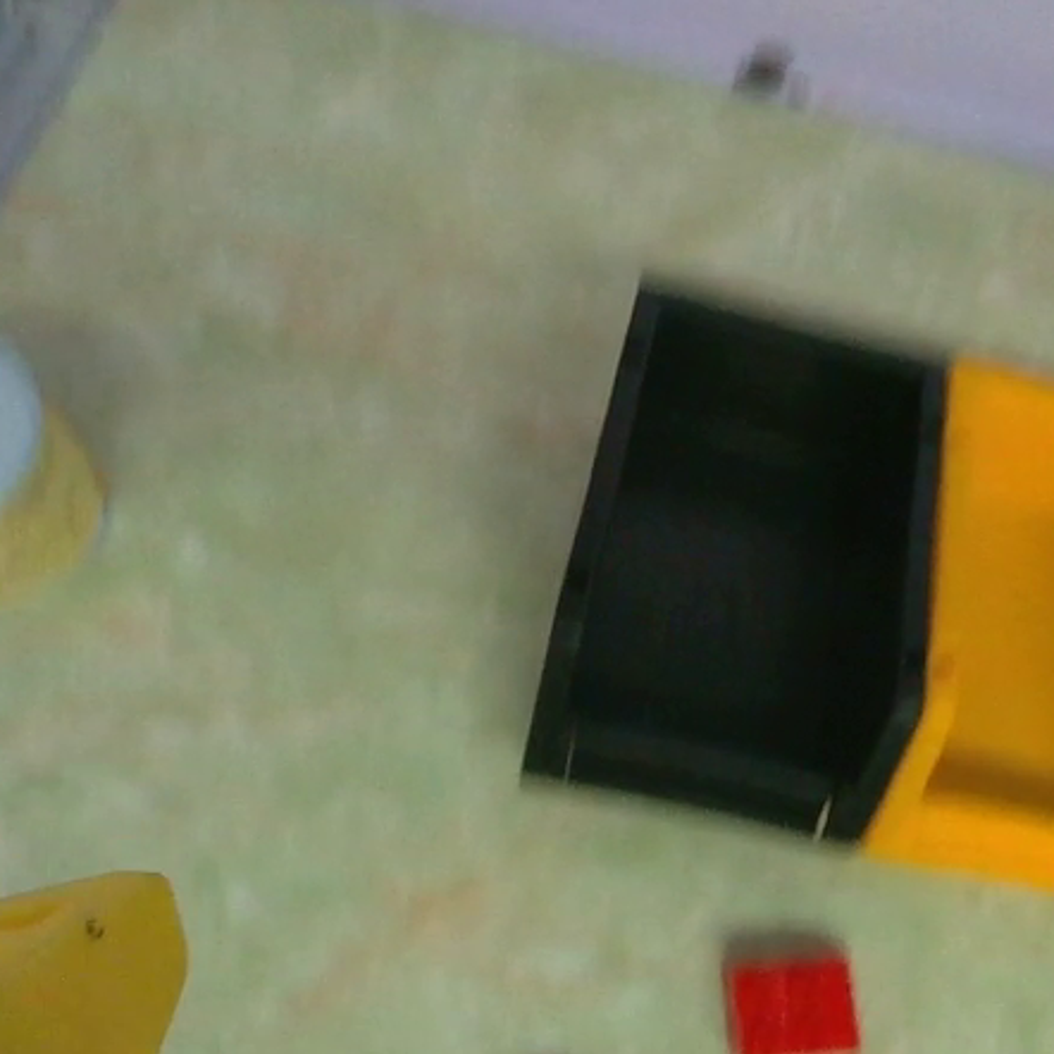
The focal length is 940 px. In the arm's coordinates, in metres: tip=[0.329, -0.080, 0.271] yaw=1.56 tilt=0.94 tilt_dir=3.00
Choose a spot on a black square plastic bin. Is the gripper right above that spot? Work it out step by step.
Black square plastic bin: at (740, 637)
Going straight down, the gripper lands at: (513, 951)
Gap right in the picture ≈ 0.083 m
Gap up in the picture ≈ 0.119 m
Picture right, in the arm's axes = (cos(yaw), sin(yaw)) = (cos(1.56), sin(1.56)) = (0.011, 1.000)
Picture up, in the arm's axes = (-sin(yaw), cos(yaw)) = (-1.000, 0.011)
Move = gap right * picture right + gap up * picture up = 0.083 * (0.011, 1.000) + 0.119 * (-1.000, 0.011) = (-0.118, 0.084) m
Target = tip + move = (0.329, -0.080) + (-0.118, 0.084) = (0.211, 0.004) m
Distance to move = sqrt((-0.118)^2 + 0.084^2) = 0.145 m
Lined up (within 0.02 m)? 0.145 >= 0.02, so no
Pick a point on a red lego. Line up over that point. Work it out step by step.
Red lego: at (788, 1002)
Going straight down, the gripper lands at: (513, 951)
Gap right in the picture ≈ 0.093 m
Gap up in the picture ≈ -0.015 m
Picture right, in the arm's axes = (cos(yaw), sin(yaw)) = (cos(1.56), sin(1.56)) = (0.011, 1.000)
Picture up, in the arm's axes = (-sin(yaw), cos(yaw)) = (-1.000, 0.011)
Move = gap right * picture right + gap up * picture up = 0.093 * (0.011, 1.000) + (-0.015) * (-1.000, 0.011) = (0.016, 0.093) m
Target = tip + move = (0.329, -0.080) + (0.016, 0.093) = (0.345, 0.013) m
Distance to move = sqrt(0.016^2 + 0.093^2) = 0.094 m
Lined up before moving (within 0.02 m)? 0.094 >= 0.02, so no
